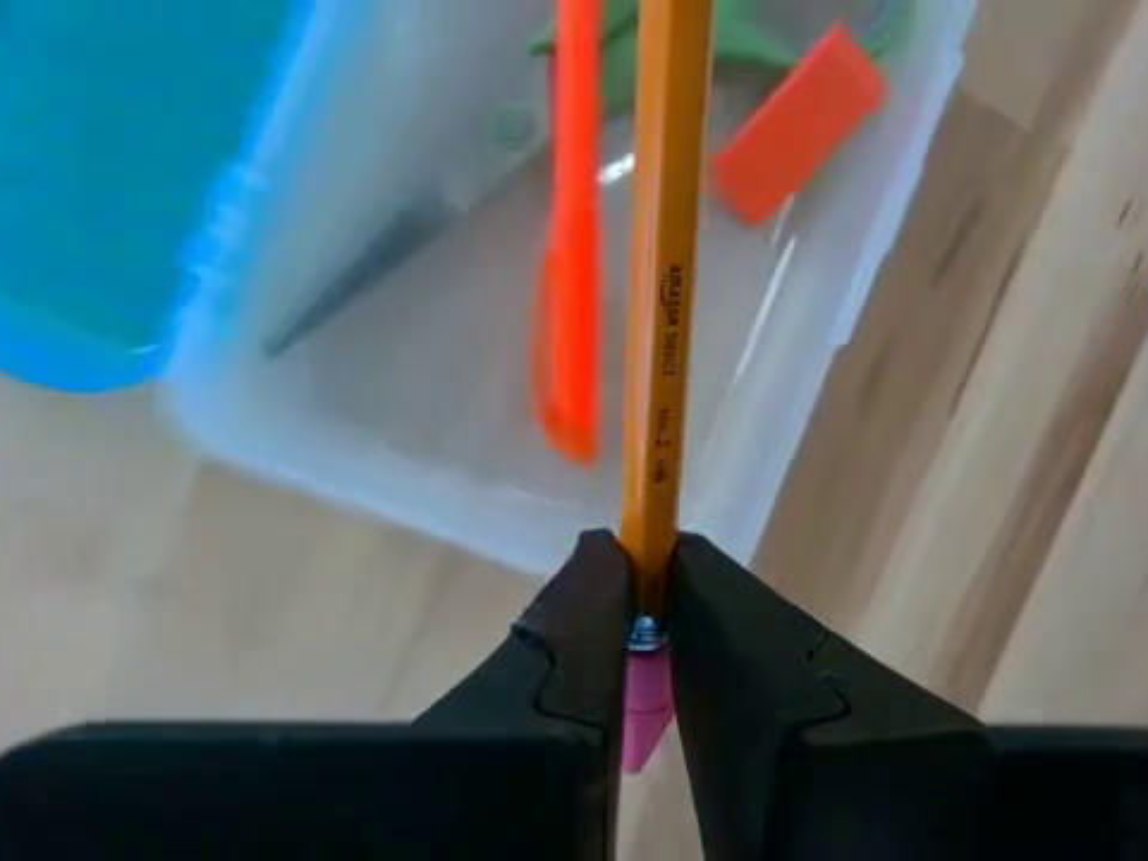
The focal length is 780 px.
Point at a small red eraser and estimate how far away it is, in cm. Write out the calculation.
Position in the image: (800, 118)
Edges: (725, 203), (868, 55)
Size in the image = √((868 − 725)² + (203 − 55)²) = 206 px
Physical size ≈ 4.8 cm
Distance from the camera = focal length × physical size / size in the image = 780 × 4.8 / 206 = 18.2 cm
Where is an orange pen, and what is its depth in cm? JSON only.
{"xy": [570, 228], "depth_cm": 18.7}
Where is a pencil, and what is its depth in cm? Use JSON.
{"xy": [661, 285], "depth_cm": 8.5}
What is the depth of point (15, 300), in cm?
18.8
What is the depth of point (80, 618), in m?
0.203
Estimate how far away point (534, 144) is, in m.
0.196
